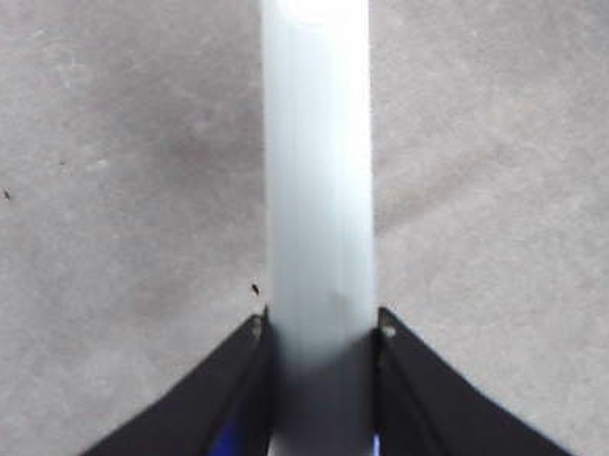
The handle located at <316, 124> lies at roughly 11 centimetres from the camera.
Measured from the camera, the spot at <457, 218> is 34 centimetres away.
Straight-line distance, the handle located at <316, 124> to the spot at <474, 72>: 27 centimetres.
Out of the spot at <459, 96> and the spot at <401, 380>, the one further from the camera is the spot at <459, 96>.
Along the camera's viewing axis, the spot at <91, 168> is 34 centimetres out.
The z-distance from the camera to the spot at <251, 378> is 11 centimetres.
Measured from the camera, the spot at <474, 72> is 36 centimetres away.
